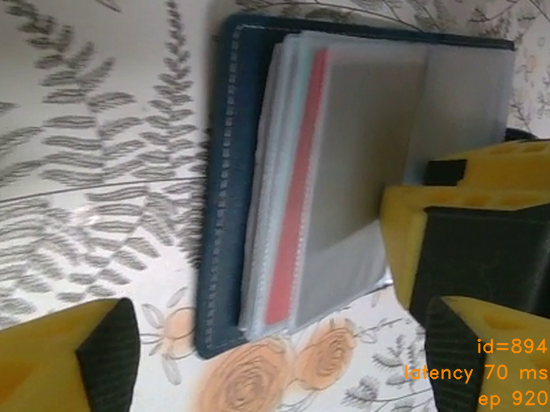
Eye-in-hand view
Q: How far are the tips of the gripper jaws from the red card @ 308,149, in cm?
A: 6.9 cm
